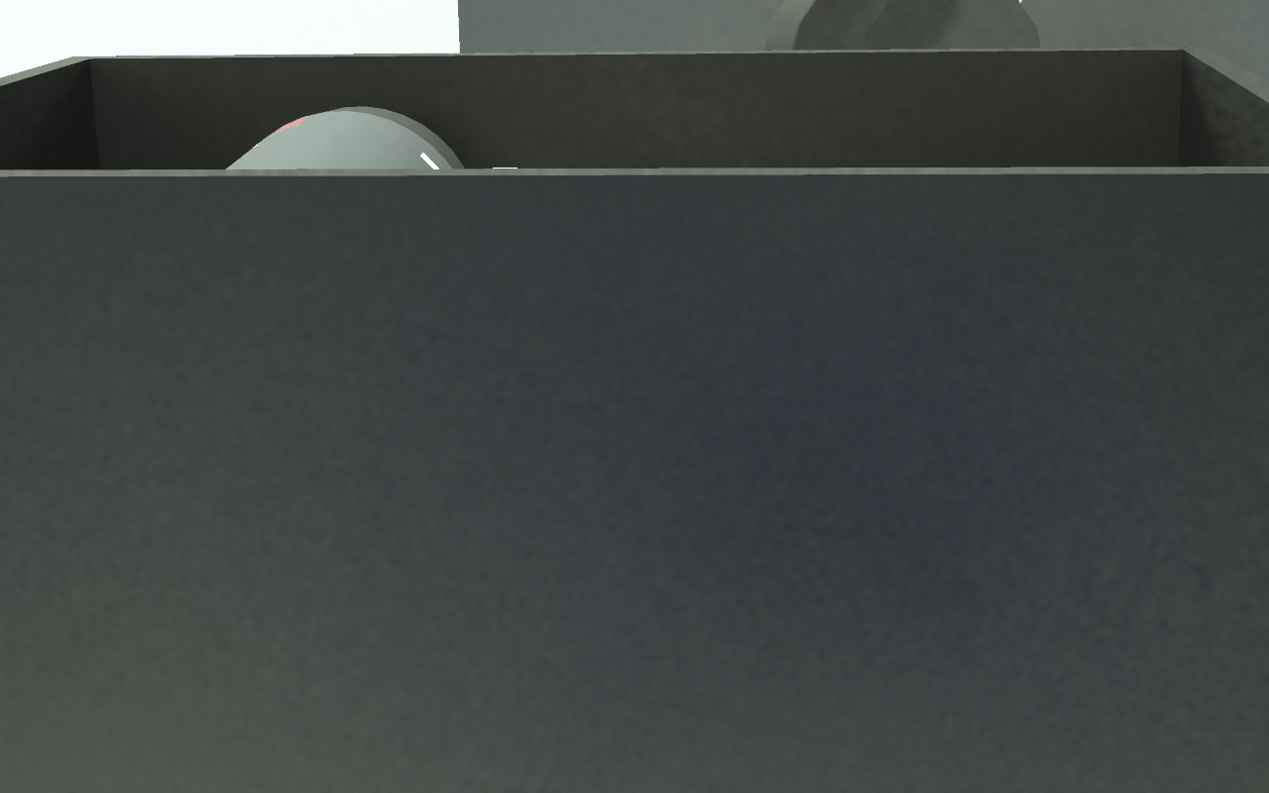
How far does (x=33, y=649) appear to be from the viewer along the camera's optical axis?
14.67 inches

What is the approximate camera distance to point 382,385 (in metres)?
0.35

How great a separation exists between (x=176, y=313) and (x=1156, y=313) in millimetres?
168

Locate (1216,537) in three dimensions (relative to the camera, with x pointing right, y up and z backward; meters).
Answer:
(0.100, -0.024, -0.346)

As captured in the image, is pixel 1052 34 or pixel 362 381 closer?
pixel 362 381

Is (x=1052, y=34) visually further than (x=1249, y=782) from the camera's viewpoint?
Yes

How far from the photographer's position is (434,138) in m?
0.51

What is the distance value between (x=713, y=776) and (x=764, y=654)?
26 millimetres

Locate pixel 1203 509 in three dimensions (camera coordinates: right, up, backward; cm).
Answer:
(9.7, -1.9, -34.4)

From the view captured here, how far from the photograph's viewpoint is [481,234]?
1.127 feet

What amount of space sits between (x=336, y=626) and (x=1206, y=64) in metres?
0.25

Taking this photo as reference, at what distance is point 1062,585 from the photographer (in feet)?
1.15

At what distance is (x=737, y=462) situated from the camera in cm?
35.0

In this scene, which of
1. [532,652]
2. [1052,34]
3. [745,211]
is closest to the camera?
[745,211]

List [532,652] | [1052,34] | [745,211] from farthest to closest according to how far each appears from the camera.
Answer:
[1052,34] → [532,652] → [745,211]

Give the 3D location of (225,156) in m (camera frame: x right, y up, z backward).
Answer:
(-0.110, 0.065, -0.542)

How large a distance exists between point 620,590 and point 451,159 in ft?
0.59

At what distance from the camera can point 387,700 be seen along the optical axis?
368mm

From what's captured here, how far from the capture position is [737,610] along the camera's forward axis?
35.7 centimetres

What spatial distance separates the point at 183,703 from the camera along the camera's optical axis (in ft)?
1.22

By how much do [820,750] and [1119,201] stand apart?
11.1cm

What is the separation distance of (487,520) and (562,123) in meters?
0.20
